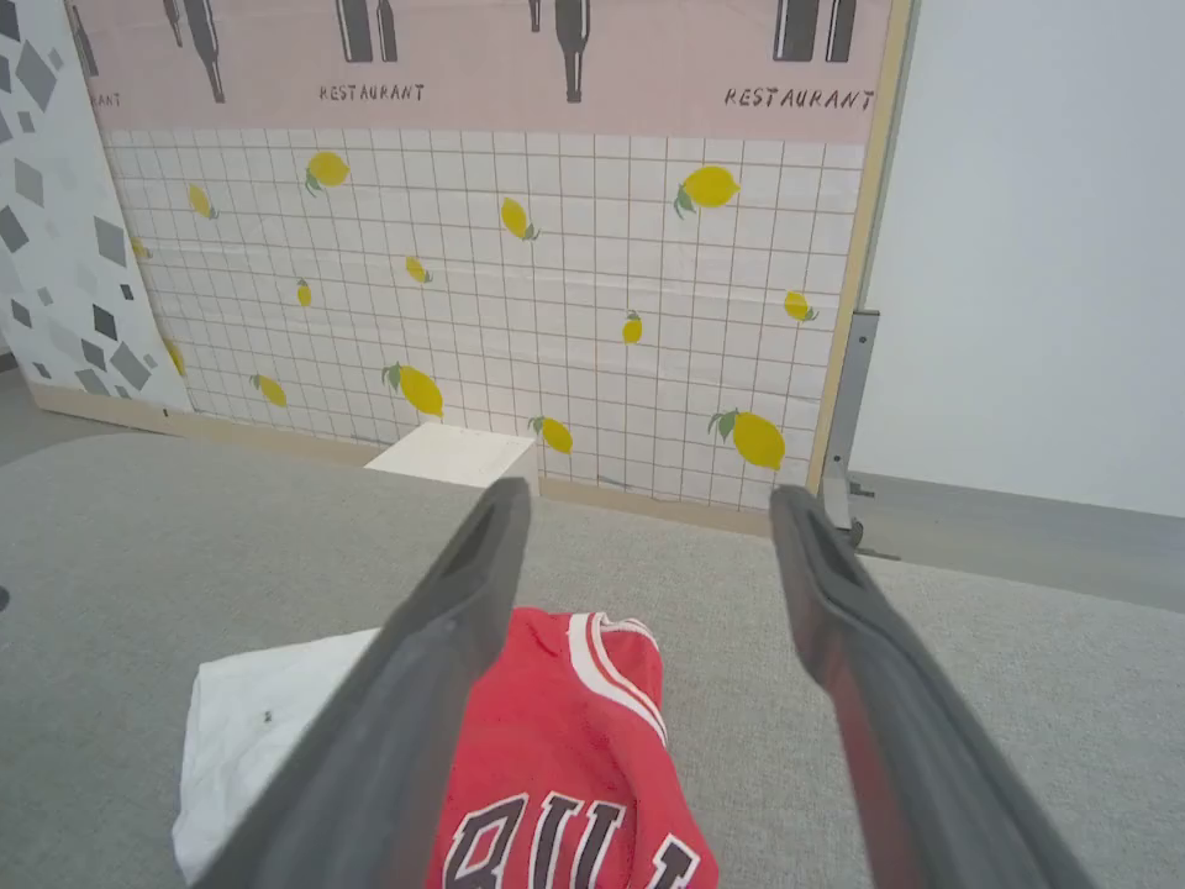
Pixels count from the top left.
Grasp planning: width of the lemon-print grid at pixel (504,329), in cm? roughly 46.8 centimetres
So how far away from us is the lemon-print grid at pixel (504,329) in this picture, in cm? 97.4 centimetres from the camera.
